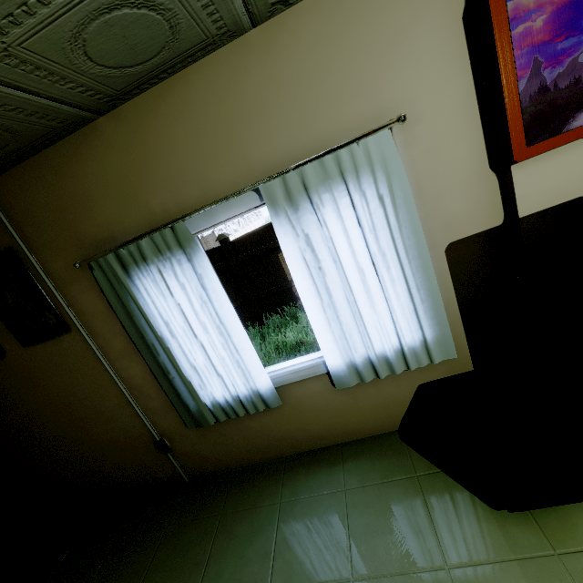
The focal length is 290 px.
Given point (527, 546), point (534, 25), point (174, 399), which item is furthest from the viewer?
point (174, 399)

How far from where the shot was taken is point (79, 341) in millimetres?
2299

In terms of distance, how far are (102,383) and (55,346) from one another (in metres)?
0.47

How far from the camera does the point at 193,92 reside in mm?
1637

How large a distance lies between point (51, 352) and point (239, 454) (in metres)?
1.77

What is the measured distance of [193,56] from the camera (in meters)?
1.53

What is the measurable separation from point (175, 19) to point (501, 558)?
290 centimetres

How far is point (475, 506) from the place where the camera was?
5.50ft

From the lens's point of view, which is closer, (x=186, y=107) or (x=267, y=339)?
(x=186, y=107)

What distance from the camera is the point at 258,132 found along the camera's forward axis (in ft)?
5.50

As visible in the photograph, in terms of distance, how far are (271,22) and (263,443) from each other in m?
2.87

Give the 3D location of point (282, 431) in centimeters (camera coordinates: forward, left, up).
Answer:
(244, 7, -117)

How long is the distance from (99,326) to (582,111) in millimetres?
3175

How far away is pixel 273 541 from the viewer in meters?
1.93

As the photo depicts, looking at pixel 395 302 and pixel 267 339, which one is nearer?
pixel 395 302

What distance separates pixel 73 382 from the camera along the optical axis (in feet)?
8.04

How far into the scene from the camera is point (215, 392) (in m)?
2.28

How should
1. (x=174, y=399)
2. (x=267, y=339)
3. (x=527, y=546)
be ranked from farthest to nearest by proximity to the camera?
(x=267, y=339), (x=174, y=399), (x=527, y=546)

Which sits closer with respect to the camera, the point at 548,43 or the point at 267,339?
the point at 548,43

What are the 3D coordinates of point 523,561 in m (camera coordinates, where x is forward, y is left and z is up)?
(1.40, -1.12, -1.30)

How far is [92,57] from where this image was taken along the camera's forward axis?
4.06ft

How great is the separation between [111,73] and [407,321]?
2113mm

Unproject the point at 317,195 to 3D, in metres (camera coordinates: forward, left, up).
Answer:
(1.71, -0.15, 0.56)
